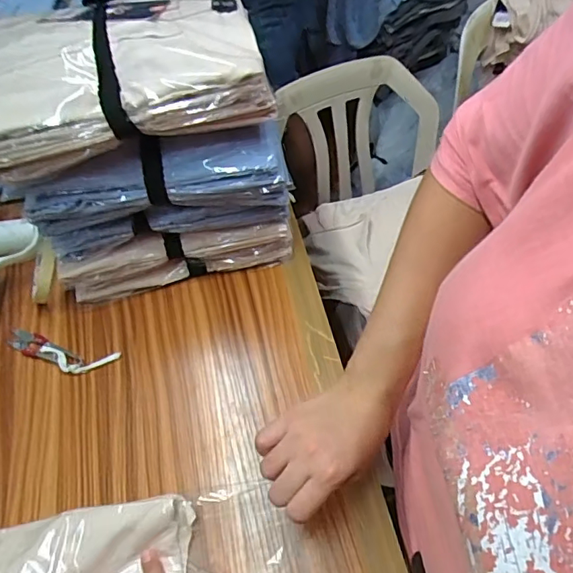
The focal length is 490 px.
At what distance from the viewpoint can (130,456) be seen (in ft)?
1.59

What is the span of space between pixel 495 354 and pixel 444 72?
170.4 cm

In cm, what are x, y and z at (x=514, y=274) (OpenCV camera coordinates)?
(10.4, -0.6, 22.1)

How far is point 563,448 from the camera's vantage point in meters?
0.19

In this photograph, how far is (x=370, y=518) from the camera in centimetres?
44.2

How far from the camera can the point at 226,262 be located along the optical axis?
59.6cm

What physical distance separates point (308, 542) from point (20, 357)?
1.209 feet

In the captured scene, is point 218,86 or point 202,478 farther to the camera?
point 202,478

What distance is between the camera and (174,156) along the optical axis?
1.592ft

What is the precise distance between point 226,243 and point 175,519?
0.28 metres

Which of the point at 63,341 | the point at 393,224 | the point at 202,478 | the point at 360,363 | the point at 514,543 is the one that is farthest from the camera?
the point at 393,224

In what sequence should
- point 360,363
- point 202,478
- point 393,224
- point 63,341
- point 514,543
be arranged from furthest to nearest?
point 393,224 > point 63,341 > point 202,478 > point 360,363 > point 514,543

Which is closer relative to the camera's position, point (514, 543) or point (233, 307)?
point (514, 543)

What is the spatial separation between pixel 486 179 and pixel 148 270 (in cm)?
38.5

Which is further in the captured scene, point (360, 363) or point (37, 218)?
point (37, 218)

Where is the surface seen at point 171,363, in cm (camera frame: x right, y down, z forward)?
(-12.4, 8.3, 53.9)

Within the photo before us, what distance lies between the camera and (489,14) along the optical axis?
109.4cm

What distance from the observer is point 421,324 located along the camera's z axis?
39.0cm

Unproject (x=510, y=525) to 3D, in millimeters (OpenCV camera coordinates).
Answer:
(89, 95, 193)

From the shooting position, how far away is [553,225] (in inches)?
8.24

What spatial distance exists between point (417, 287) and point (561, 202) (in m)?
0.19

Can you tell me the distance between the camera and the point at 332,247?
0.93 m

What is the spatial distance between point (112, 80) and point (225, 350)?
285 millimetres
